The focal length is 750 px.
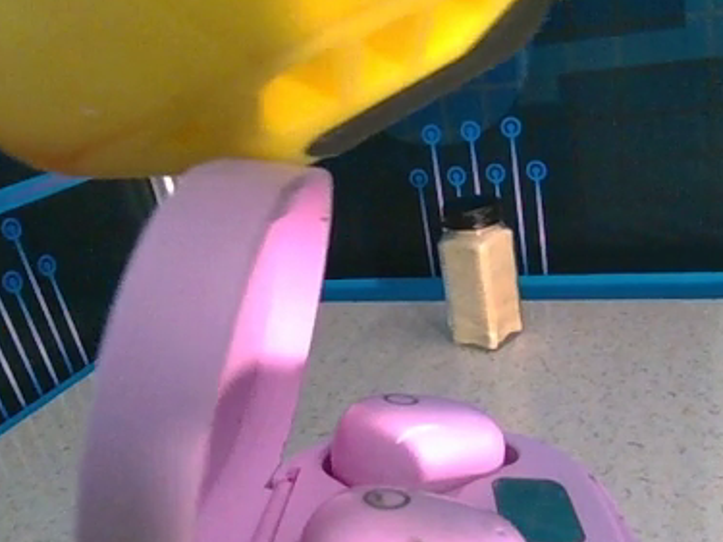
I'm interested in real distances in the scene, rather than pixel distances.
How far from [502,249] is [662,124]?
18.7cm

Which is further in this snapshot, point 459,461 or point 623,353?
point 623,353

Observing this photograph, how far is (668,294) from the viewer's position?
1.995 ft

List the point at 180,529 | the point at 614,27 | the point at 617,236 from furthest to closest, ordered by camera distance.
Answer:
the point at 617,236, the point at 614,27, the point at 180,529

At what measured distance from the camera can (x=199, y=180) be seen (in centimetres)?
6.4

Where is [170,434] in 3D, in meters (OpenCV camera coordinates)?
(-0.013, 0.011, 0.050)

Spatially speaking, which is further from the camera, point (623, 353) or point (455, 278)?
point (455, 278)

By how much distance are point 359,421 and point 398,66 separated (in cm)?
4.0

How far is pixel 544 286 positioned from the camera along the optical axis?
66.2cm

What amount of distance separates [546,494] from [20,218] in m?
0.647

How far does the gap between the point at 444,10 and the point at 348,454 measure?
50 millimetres

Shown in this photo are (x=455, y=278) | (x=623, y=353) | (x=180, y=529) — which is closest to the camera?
(x=180, y=529)

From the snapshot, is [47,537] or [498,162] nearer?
[47,537]

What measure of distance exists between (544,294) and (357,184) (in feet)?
0.683

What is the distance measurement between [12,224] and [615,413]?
1.629 feet

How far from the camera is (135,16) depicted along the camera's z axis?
70mm

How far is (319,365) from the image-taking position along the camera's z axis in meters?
0.573

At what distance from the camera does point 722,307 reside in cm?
53.0

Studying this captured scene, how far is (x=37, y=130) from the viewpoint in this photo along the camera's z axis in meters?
0.067

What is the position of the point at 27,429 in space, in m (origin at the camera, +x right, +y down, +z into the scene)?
(-0.246, 0.118, 0.570)

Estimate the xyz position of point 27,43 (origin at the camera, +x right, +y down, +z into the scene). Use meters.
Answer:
(-0.028, -0.019, 0.069)

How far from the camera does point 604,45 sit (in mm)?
590

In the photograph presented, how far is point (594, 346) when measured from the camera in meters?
0.515
